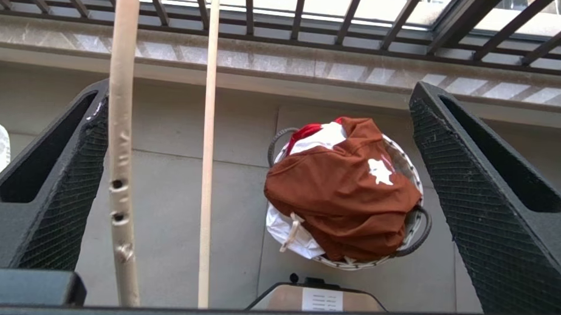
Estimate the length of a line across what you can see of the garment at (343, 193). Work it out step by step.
Actual span ≈ 27.1 cm
Opposite edges: (308, 230), (385, 149)
Span in the image = √((385 − 308)² + (230 − 149)²) = 112 px
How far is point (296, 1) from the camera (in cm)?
97.7
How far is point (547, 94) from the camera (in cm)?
109.7
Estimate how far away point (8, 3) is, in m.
1.220
